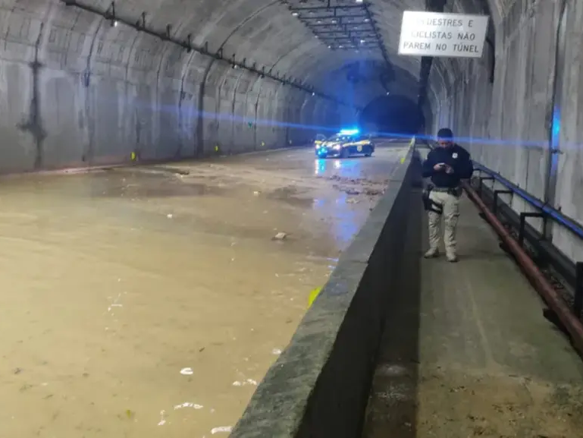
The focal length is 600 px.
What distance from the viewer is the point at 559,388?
14.4 feet

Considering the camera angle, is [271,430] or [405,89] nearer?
[271,430]

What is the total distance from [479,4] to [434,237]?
7592 mm

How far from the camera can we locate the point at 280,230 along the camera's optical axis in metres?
9.92

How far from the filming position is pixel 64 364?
428 centimetres

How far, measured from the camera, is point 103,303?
224 inches

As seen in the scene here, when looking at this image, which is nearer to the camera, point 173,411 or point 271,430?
point 271,430

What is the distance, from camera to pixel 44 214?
34.1 feet

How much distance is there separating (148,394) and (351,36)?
108 ft

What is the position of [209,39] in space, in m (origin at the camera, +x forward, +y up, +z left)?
(26.19, 7.93, 3.62)

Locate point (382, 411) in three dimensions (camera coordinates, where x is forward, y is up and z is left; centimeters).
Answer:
(404, -129, -61)

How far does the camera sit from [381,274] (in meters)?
5.58

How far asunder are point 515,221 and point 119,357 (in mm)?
6755

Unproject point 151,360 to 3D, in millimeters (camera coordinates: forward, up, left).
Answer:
(4427, -1063, 1052)

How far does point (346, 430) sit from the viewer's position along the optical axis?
10.4ft

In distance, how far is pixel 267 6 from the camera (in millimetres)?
25262

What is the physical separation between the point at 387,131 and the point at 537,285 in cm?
5776

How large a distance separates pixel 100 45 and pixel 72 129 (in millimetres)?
3096

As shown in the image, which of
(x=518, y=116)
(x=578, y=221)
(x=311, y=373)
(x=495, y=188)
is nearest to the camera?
(x=311, y=373)

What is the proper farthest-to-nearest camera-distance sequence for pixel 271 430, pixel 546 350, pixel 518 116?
pixel 518 116, pixel 546 350, pixel 271 430

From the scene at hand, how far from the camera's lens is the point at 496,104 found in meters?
12.7

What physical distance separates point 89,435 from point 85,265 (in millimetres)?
3933

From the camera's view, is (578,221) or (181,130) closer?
(578,221)
